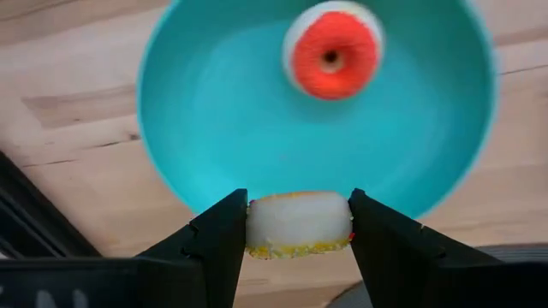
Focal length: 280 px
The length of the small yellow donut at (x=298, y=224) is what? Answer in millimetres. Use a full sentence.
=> The span of the small yellow donut at (x=298, y=224) along its longest direction is 35 millimeters.
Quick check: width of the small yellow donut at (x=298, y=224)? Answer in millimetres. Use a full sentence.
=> Measured across, the small yellow donut at (x=298, y=224) comes to 20 millimeters.
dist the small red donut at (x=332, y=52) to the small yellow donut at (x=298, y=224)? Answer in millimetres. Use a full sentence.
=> The straight-line distance between the small red donut at (x=332, y=52) and the small yellow donut at (x=298, y=224) is 86 millimeters.
